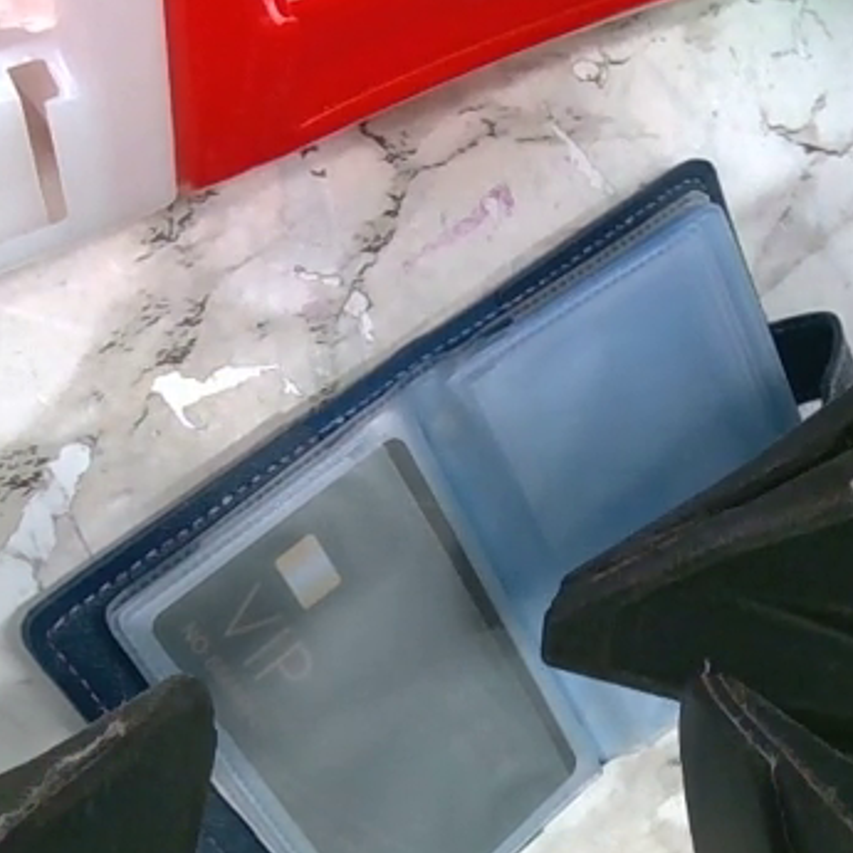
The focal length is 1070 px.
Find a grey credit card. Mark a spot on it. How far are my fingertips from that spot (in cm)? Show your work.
Where the fingertips would meet: at (450, 699), depth ≈ 14.9 cm
Grey credit card: at (342, 639), depth ≈ 19.2 cm
Ahead = object depth - fingertip depth = 19.2 - 14.9 = 4.3 cm
Right of the fingertips ≈ -2.2 cm
Down from the fingertips ≈ -0.5 cm
Total distance = √(ahead² + right² + down²) = √(4.3² + (-2.2)² + (-0.5)²) = 4.9 cm
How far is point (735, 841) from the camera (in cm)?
11.9
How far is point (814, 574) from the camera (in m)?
0.16
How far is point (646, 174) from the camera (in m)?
0.22
